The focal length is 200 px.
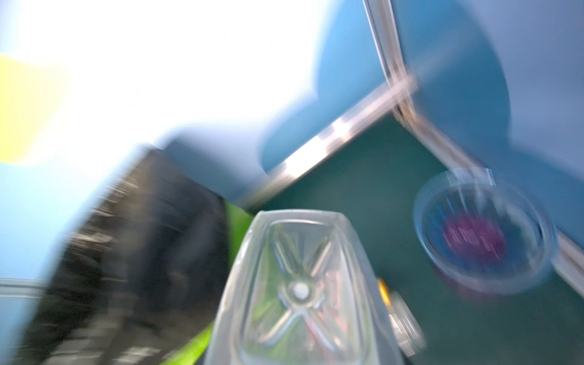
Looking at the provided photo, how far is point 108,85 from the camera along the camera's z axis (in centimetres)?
36.0

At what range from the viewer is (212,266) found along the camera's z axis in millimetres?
301

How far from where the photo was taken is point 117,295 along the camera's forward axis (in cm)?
19.8

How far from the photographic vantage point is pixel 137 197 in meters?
0.275

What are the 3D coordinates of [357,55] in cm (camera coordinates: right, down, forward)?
(14.2, -23.1, 45.3)

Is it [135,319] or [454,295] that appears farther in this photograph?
[454,295]

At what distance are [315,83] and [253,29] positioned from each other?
16.9 centimetres

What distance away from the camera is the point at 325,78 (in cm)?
46.9

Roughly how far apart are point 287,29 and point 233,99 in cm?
16.7

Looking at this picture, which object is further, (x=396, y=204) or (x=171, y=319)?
(x=396, y=204)

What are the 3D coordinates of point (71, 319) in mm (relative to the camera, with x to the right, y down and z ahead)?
(-373, 241, 348)

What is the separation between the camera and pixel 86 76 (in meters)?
0.343

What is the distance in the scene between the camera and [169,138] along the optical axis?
45.5 centimetres

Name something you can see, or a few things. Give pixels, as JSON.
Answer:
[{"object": "bottle", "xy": [300, 293]}]

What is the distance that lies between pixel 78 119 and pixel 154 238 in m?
0.319

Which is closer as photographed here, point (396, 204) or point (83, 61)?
point (83, 61)

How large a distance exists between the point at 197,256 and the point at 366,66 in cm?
49.1

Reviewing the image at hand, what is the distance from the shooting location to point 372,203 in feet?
1.573
